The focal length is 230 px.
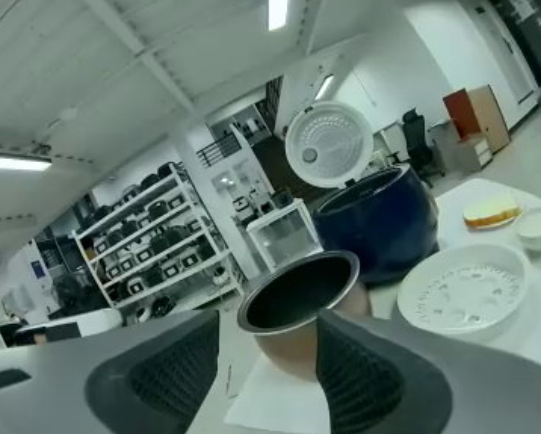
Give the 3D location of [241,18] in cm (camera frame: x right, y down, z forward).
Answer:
(-31.6, -216.2, 196.5)

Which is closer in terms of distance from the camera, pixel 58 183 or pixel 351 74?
pixel 58 183

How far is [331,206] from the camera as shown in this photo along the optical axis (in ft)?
2.02

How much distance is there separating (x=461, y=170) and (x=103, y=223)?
5078 mm

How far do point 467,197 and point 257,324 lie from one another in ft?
2.31

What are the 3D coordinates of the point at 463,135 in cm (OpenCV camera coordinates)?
(260.9, -104.2, 243.0)

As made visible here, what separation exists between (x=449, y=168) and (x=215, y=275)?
3.60m

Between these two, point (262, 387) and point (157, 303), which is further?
point (157, 303)

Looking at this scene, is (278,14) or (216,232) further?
(216,232)

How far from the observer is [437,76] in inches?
93.86

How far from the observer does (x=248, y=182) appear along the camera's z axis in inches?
204.71

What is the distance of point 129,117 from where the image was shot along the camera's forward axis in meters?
2.63

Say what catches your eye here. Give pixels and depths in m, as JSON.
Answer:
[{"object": "white perforated steamer tray", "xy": [467, 292], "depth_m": 0.312}, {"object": "grey inner pot", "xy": [296, 292], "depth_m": 0.484}, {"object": "dark blue rice cooker", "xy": [378, 220], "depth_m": 0.419}]

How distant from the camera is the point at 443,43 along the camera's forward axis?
2209 millimetres

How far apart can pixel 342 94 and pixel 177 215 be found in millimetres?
4328

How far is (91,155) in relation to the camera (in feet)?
9.47

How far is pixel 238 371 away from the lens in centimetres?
154.5

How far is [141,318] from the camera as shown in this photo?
10.303 feet
